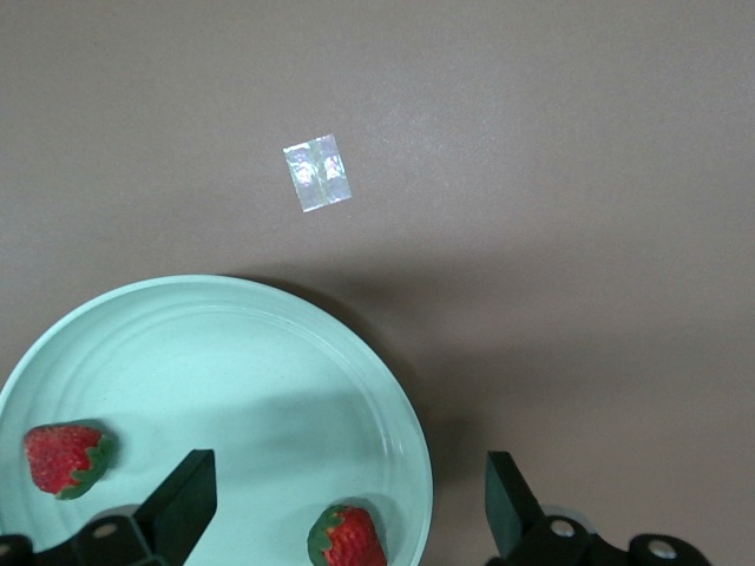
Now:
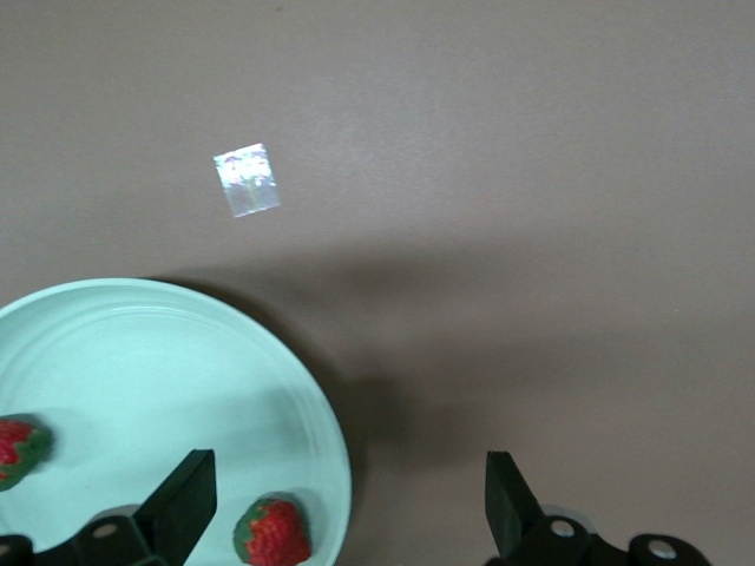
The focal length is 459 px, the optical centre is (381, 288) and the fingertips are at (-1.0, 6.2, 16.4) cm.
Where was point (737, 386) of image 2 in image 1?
out of view
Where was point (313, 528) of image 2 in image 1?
[388, 536]
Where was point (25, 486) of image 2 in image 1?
[92, 494]
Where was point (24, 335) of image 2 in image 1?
[91, 338]
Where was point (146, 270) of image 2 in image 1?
[214, 268]
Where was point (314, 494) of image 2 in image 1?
[388, 500]
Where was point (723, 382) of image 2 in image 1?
out of view
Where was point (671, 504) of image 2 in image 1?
out of view
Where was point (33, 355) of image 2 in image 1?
[100, 359]
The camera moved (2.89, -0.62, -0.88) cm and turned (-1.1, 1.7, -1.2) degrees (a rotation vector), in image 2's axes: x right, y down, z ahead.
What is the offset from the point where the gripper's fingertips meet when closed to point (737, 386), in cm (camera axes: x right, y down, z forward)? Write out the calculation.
Match in image 1: out of view, so can't triangulate
Estimated depth ≈ 23.8 cm
Right of the camera ≈ 18.7 cm
Down from the camera ≈ 5.2 cm
From the fingertips = (right, down, depth) - fingertips = (18.7, 5.2, 23.8) - (-1.0, 6.2, 16.4) = (19.7, -1.0, 7.4) cm
Between the fingers? no
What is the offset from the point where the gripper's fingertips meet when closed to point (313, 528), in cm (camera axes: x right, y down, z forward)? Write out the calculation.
Match in image 1: (388, 536)
Lens distortion: small
Without the rotation = (388, 536) rotated by (1.1, -1.7, 1.2) degrees = (369, 525)
Disparity in x = 369 - 313 = 56 px
Pixels from centre = 369 - 381 = -12 px
Depth = (focal length × move right - pixels from centre × move ahead) / disparity = (459 × 2.89 - (-12) × (-0.88)) / 56 = (1326.51 - 10.56) / 56 = 1315.95 / 56 = 23.5 cm
Right of the camera ≈ -3.5 cm
Down from the camera ≈ 12.4 cm
From the fingertips = (right, down, depth) - fingertips = (-3.5, 12.4, 23.5) - (-1.0, 6.2, 16.4) = (-2.5, 6.2, 7.1) cm
Between the fingers? no
